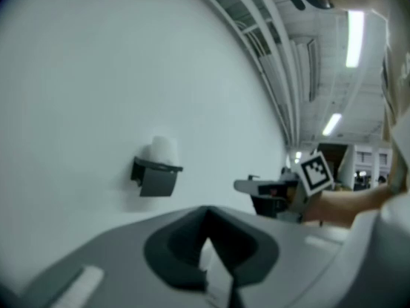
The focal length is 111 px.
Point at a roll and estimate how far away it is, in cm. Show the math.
Position in the image: (163, 149)
Edge pixels: (149, 149), (178, 152)
Size in pixels = √((178 − 149)² + (152 − 149)²) = 29 px
Physical size ≈ 10.4 cm
Depth = focal length × physical size ÷ size in pixels = 111 × 10.4 ÷ 29 = 39.8 cm
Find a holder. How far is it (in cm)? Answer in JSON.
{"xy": [155, 178], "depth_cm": 36.0}
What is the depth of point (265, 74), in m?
1.38
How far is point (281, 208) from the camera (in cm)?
18.5
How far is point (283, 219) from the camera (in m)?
0.17
